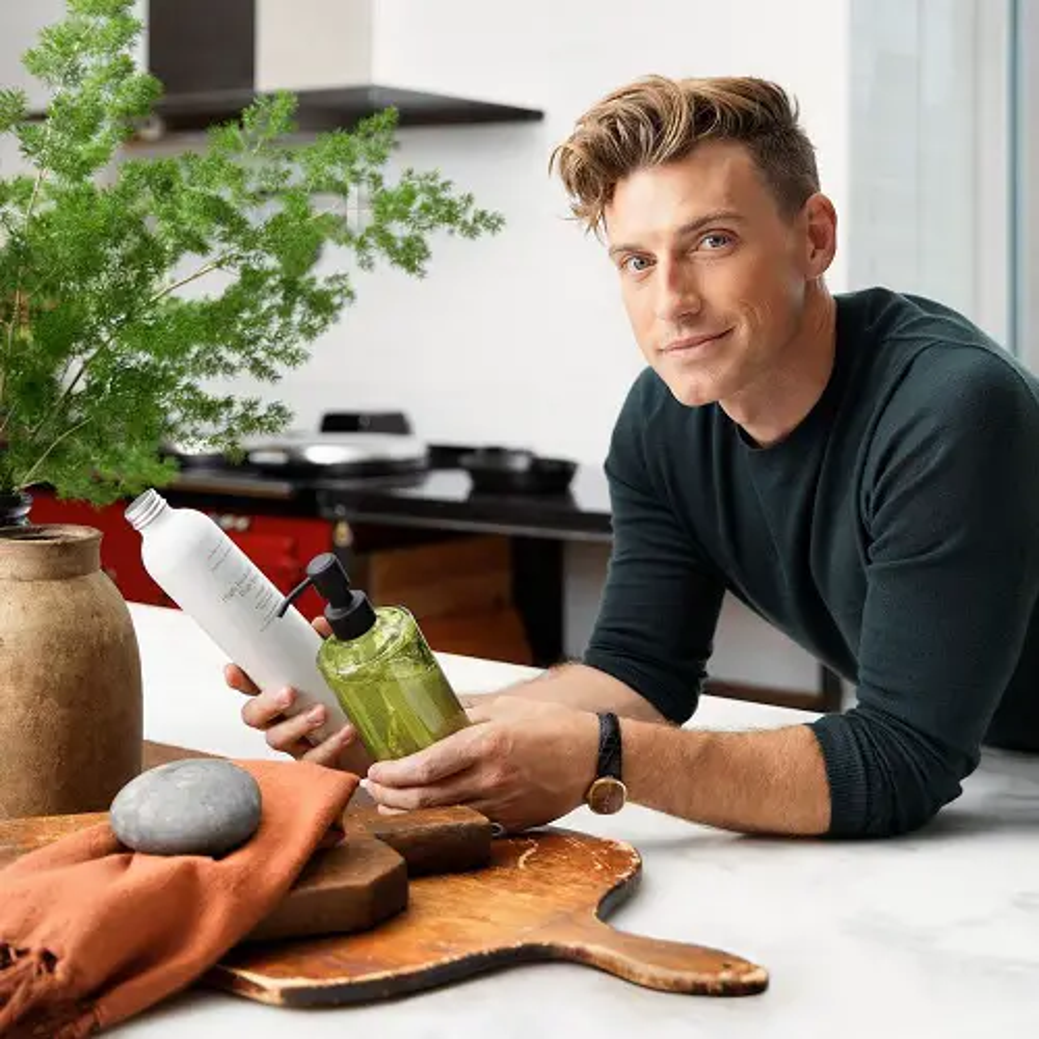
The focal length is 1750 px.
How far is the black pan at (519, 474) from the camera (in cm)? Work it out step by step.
Endpoints: (460, 463), (576, 473)
Actual span: about 23.9 cm
Span in the image = sqrt((576 - 460)^2 + (473 - 463)^2) = 116 px
Depth = focal length * actual span / span in the image = 1750 * 23.9 / 116 = 360.6 cm
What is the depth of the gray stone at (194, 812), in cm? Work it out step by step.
Endpoints: (110, 805), (261, 808)
Actual span: about 9.6 cm
Span in the image = sqrt((261 - 110)^2 + (808 - 805)^2) = 151 px
Depth = focal length * actual span / span in the image = 1750 * 9.6 / 151 = 111.3 cm
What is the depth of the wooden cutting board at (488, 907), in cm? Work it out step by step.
Endpoints: (208, 981), (761, 967)
Actual span: about 34.9 cm
Span in the image = sqrt((761 - 208)^2 + (981 - 967)^2) = 553 px
Depth = focal length * actual span / span in the image = 1750 * 34.9 / 553 = 110.4 cm
